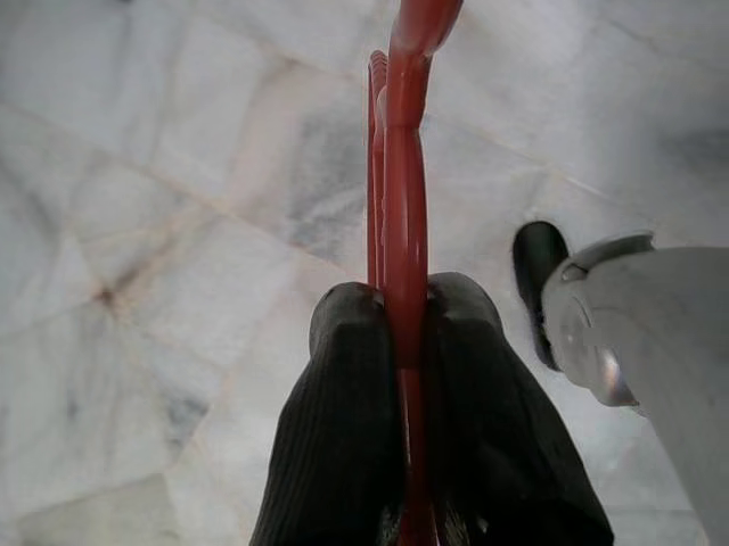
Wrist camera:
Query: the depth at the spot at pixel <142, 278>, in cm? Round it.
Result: 77 cm
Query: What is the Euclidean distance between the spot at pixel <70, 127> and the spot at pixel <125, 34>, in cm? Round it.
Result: 20 cm
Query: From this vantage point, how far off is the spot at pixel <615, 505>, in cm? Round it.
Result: 61 cm
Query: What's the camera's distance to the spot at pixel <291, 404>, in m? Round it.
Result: 0.06 m
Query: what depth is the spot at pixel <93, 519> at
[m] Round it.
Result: 0.86 m
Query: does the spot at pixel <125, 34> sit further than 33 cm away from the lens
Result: yes
